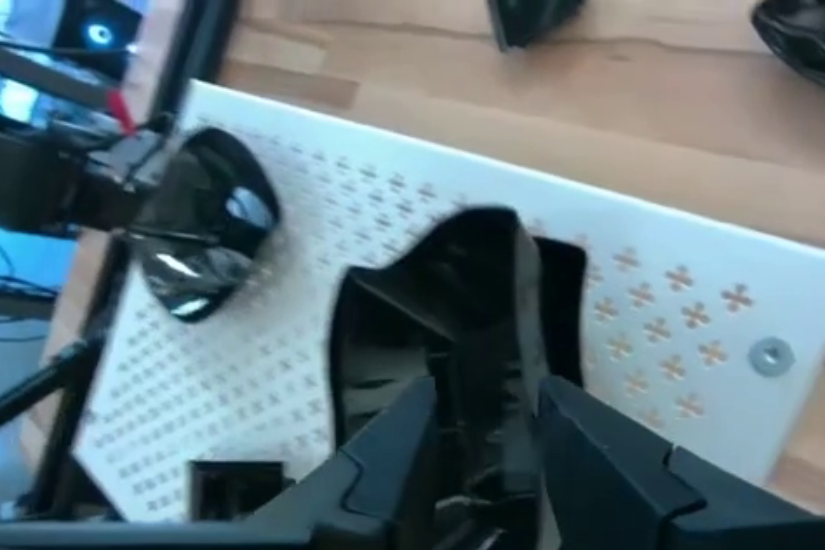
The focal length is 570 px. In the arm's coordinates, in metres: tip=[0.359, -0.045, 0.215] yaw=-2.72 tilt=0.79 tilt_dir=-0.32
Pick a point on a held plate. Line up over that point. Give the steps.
Held plate: at (484, 348)
Where the gripper would land: (728, 395)
Offset right in the picture ~ -0.024 m
Offset up in the picture ~ 0.014 m
Picture right, in the arm's axes = (cos(yaw), sin(yaw)) = (cos(-2.72), sin(-2.72)) = (-0.912, -0.409)
Picture up, in the arm's axes = (-sin(yaw), cos(yaw)) = (0.409, -0.912)
Move = offset right * picture right + offset up * picture up = -0.024 * (-0.912, -0.409) + 0.014 * (0.409, -0.912) = (0.028, -0.003) m
Target = tip + move = (0.359, -0.045) + (0.028, -0.003) = (0.387, -0.048) m
Length of the move = sqrt(0.028**2 + (-0.003)**2) = 0.028 m
Lined up before the move (within 0.02 m)? 0.028 >= 0.02, so no
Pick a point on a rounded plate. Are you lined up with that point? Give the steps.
Rounded plate: at (209, 227)
Where the gripper would land: (728, 395)
Offset right in the picture ~ -0.168 m
Offset up in the picture ~ 0.072 m
Picture right, in the arm's axes = (cos(yaw), sin(yaw)) = (cos(-2.72), sin(-2.72)) = (-0.912, -0.409)
Picture up, in the arm's axes = (-sin(yaw), cos(yaw)) = (0.409, -0.912)
Move = offset right * picture right + offset up * picture up = -0.168 * (-0.912, -0.409) + 0.072 * (0.409, -0.912) = (0.183, 0.003) m
Target = tip + move = (0.359, -0.045) + (0.183, 0.003) = (0.542, -0.042) m
Length of the move = sqrt(0.183**2 + 0.003**2) = 0.183 m
Lined up (within 0.02 m)? 0.183 >= 0.02, so no
